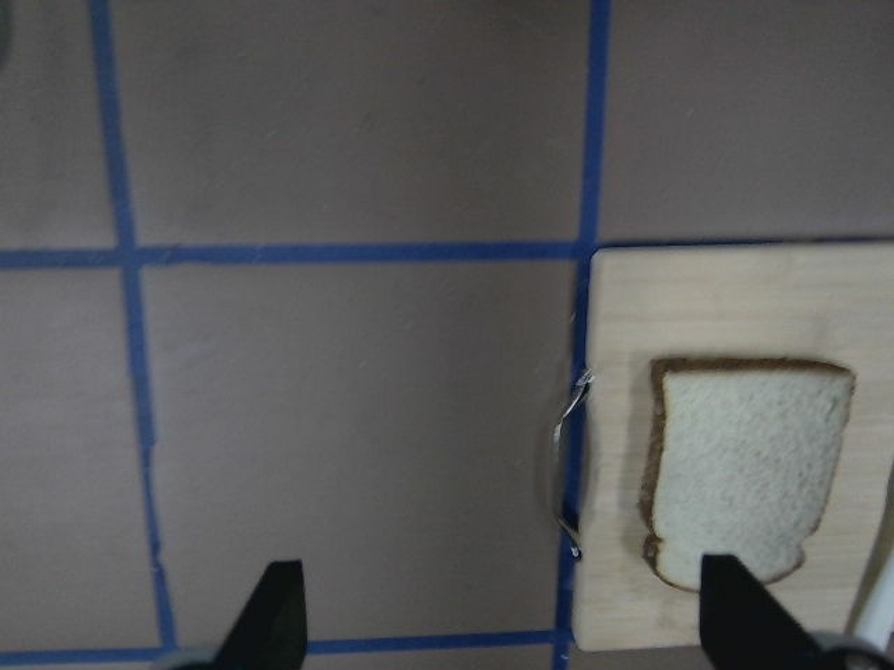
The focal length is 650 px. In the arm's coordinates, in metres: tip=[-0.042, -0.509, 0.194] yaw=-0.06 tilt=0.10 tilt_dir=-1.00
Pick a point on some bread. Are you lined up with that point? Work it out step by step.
Bread: pixel (746, 429)
Going straight down, the gripper lands at: (449, 369)
Gap right in the picture ≈ 0.155 m
Gap up in the picture ≈ -0.031 m
Picture right, in the arm's axes = (cos(yaw), sin(yaw)) = (cos(-0.06), sin(-0.06)) = (0.998, -0.060)
Picture up, in the arm's axes = (-sin(yaw), cos(yaw)) = (0.060, 0.998)
Move = gap right × picture right + gap up × picture up = 0.155 × (0.998, -0.060) + (-0.031) × (0.060, 0.998) = (0.153, -0.040) m
New position = tip + move = (-0.042, -0.509) + (0.153, -0.040) = (0.111, -0.549) m
Length of the move = √(0.153² + (-0.040)²) = 0.158 m
Lined up (within 0.02 m)? 0.158 ≥ 0.02, so no
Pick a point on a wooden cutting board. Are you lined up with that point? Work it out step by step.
Wooden cutting board: pixel (812, 300)
Going straight down, the gripper lands at: (449, 369)
Gap right in the picture ≈ 0.193 m
Gap up in the picture ≈ 0.036 m
Picture right, in the arm's axes = (cos(yaw), sin(yaw)) = (cos(-0.06), sin(-0.06)) = (0.998, -0.060)
Picture up, in the arm's axes = (-sin(yaw), cos(yaw)) = (0.060, 0.998)
Move = gap right × picture right + gap up × picture up = 0.193 × (0.998, -0.060) + 0.036 × (0.060, 0.998) = (0.195, 0.024) m
New position = tip + move = (-0.042, -0.509) + (0.195, 0.024) = (0.153, -0.485) m
Length of the move = √(0.195² + 0.024²) = 0.196 m
Lined up (within 0.02 m)? 0.196 ≥ 0.02, so no
